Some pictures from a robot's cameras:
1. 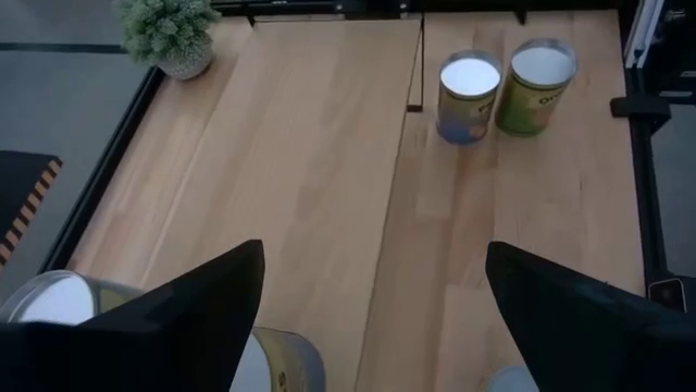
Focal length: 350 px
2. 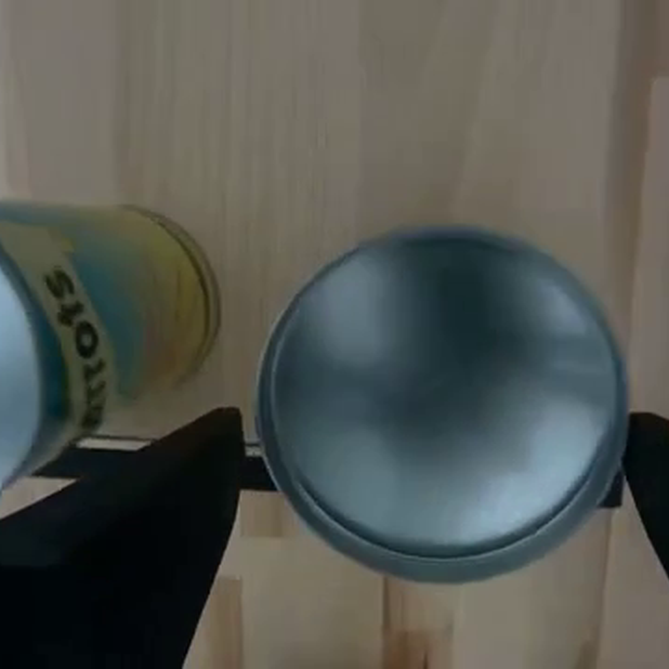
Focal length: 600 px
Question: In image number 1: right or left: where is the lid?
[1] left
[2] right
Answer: [1]

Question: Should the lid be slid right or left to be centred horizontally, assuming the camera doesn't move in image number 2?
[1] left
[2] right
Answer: [1]

